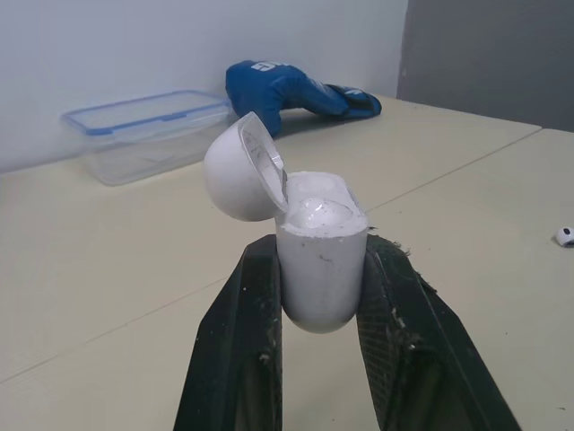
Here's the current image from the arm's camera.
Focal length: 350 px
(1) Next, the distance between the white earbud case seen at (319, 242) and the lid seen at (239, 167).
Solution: 2.2 cm.
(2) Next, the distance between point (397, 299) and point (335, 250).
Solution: 1.5 cm.
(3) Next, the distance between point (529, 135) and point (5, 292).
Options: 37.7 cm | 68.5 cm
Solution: 68.5 cm
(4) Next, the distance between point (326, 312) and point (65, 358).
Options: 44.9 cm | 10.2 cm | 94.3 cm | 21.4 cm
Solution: 21.4 cm
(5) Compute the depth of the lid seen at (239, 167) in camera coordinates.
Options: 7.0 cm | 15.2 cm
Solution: 7.0 cm
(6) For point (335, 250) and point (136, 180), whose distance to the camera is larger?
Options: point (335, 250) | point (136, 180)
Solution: point (136, 180)
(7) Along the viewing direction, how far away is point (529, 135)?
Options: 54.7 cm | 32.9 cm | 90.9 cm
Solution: 54.7 cm
